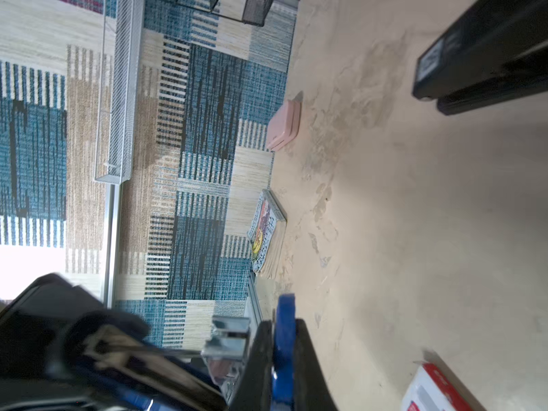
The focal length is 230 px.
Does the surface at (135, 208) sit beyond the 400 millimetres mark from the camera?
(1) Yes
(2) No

(1) Yes

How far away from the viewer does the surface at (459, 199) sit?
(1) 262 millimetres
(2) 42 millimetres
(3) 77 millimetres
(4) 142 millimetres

(4) 142 millimetres

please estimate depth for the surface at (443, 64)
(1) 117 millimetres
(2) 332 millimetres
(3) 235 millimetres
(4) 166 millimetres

(1) 117 millimetres

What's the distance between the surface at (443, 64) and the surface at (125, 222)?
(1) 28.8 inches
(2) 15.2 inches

(1) 28.8 inches

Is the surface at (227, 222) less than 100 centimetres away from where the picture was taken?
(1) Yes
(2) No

(1) Yes

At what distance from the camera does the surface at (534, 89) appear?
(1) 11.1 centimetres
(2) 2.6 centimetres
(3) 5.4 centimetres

(1) 11.1 centimetres

